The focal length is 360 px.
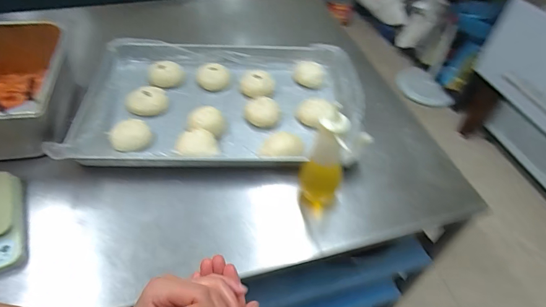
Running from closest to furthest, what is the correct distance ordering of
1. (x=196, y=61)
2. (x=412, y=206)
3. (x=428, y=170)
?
1. (x=412, y=206)
2. (x=428, y=170)
3. (x=196, y=61)

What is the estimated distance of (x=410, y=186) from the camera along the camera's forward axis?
749 mm

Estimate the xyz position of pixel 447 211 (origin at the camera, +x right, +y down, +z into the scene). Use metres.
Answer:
(0.340, 0.114, 0.697)

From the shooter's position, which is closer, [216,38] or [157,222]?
[157,222]

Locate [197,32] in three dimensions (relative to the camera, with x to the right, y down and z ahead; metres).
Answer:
(-0.281, -0.452, 1.339)

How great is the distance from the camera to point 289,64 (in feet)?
3.277

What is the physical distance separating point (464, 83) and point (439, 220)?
1.735 meters

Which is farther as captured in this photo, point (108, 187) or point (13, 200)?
point (108, 187)

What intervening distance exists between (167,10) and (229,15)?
1.256 ft

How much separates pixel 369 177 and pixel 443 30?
1.841 m

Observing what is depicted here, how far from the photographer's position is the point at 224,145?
32.08 inches

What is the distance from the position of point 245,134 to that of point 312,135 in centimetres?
15.6

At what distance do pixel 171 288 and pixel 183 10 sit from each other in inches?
50.65

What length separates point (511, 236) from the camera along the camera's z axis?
5.405 ft

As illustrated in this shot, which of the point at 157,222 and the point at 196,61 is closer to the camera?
the point at 157,222

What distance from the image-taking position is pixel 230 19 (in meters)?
1.197

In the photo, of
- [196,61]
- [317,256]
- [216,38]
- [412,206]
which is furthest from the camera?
[216,38]

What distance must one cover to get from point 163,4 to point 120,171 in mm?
952

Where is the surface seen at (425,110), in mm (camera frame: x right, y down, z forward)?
(990, -279, 2325)

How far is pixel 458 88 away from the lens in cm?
217.0

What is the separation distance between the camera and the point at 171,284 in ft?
1.024

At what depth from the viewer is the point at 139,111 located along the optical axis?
857mm

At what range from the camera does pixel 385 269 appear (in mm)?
863
